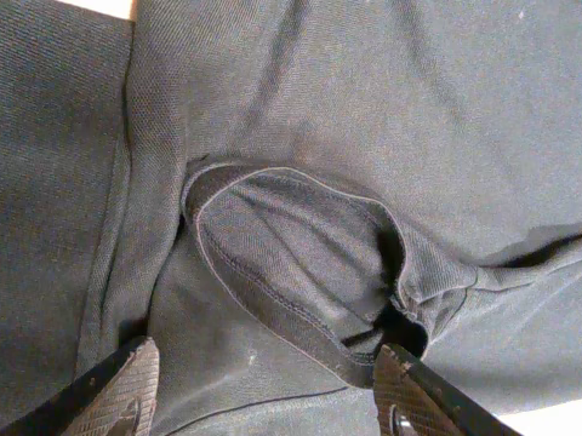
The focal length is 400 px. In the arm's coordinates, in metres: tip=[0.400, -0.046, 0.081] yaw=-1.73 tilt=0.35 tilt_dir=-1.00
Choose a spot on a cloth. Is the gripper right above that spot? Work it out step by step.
Cloth: pixel (283, 183)
Spot straight below the gripper: (216, 254)
Error right in the picture ~ 0.031 m
Error up in the picture ~ 0.031 m
Picture right, in the arm's axes = (cos(yaw), sin(yaw)) = (cos(-1.73), sin(-1.73)) = (-0.159, -0.987)
Picture up, in the arm's axes = (-sin(yaw), cos(yaw)) = (0.987, -0.159)
Move = error right * picture right + error up * picture up = 0.031 * (-0.159, -0.987) + 0.031 * (0.987, -0.159) = (0.026, -0.036) m
New position = tip + move = (0.400, -0.046) + (0.026, -0.036) = (0.426, -0.082) m
Distance to move = sqrt(0.026**2 + (-0.036)**2) = 0.044 m
Lined up (within 0.02 m)? 0.044 >= 0.02, so no
